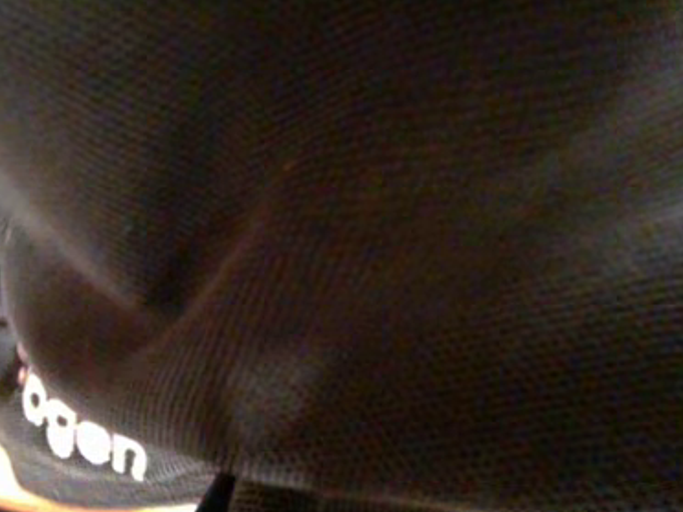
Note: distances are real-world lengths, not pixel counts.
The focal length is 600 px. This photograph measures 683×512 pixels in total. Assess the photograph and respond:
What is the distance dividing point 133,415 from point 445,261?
0.047m

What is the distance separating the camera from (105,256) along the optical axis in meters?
0.081

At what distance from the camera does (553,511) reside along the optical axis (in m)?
0.067

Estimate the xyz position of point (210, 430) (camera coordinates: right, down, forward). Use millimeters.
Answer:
(-17, 22, 74)

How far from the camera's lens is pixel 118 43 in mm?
70

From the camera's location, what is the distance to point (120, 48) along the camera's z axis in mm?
70

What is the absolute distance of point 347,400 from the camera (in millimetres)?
73

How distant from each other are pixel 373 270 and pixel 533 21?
0.033 meters

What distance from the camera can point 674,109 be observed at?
75mm

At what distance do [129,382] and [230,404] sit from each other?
0.056 feet

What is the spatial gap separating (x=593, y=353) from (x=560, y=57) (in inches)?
1.32

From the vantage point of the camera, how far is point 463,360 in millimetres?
73

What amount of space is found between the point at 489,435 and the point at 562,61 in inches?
1.71

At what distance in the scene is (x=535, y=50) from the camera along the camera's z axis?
0.233ft

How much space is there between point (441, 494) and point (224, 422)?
27 mm

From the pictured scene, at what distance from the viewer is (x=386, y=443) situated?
7.2cm

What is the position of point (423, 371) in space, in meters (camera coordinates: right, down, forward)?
(0.010, 0.014, 0.073)

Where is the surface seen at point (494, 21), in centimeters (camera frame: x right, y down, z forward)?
(1.7, -2.6, 7.0)
